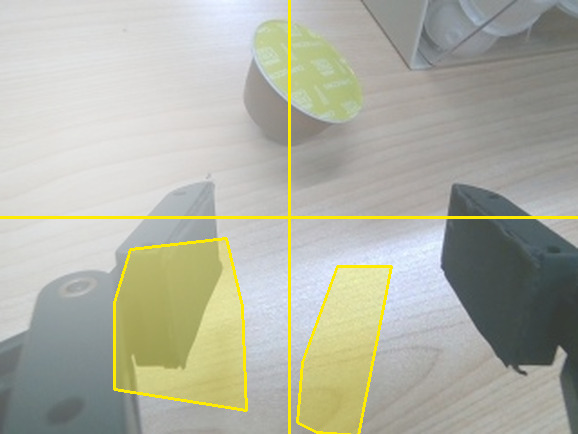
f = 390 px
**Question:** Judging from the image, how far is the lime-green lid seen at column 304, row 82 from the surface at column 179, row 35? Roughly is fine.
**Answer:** around 106mm

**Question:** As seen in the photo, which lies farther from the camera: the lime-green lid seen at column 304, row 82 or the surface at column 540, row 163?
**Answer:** the surface at column 540, row 163

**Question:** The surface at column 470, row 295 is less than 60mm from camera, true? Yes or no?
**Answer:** no

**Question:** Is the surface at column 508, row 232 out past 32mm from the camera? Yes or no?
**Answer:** yes

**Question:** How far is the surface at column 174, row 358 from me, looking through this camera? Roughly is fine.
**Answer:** around 78mm

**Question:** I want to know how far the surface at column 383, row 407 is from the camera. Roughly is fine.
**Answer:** around 129mm

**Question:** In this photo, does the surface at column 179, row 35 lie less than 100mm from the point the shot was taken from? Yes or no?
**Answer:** no

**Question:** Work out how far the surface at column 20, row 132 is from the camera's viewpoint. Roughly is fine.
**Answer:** around 177mm

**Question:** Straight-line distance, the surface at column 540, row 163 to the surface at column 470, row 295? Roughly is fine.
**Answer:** around 138mm

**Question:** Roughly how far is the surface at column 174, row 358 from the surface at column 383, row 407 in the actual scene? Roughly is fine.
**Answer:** around 83mm

